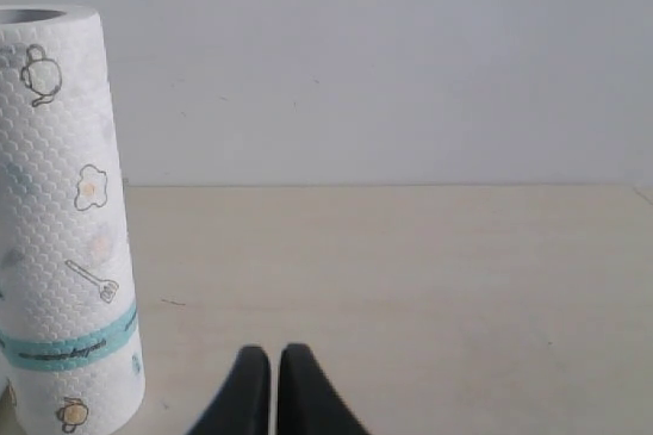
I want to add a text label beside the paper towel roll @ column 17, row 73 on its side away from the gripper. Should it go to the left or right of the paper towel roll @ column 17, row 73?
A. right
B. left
B
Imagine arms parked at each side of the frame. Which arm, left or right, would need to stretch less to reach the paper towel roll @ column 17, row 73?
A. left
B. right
A
